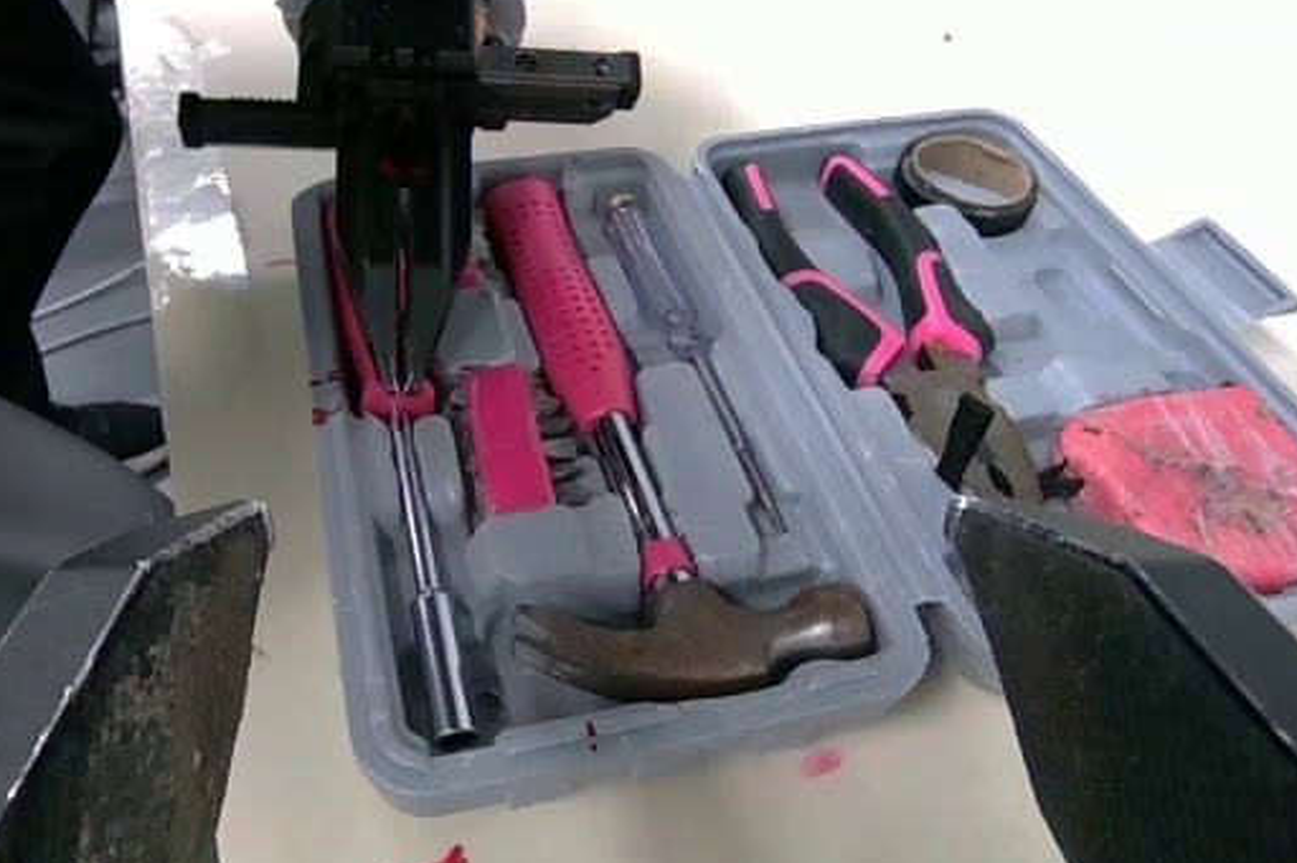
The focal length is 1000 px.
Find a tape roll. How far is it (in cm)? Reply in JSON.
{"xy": [965, 171], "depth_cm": 32.1}
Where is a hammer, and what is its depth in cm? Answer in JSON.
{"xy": [691, 640], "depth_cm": 20.4}
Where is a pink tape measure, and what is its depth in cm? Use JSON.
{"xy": [1204, 488], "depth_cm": 22.6}
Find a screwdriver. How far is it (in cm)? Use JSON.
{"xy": [681, 346], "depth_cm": 26.9}
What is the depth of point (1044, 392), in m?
0.258
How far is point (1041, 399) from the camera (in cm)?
25.5
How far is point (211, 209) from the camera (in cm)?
34.3
